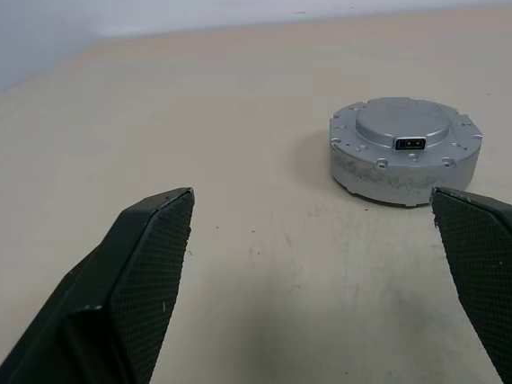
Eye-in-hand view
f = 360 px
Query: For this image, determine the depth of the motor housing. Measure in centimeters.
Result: 17.8 centimeters.
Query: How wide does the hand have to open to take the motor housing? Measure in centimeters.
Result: 7.7 centimeters.
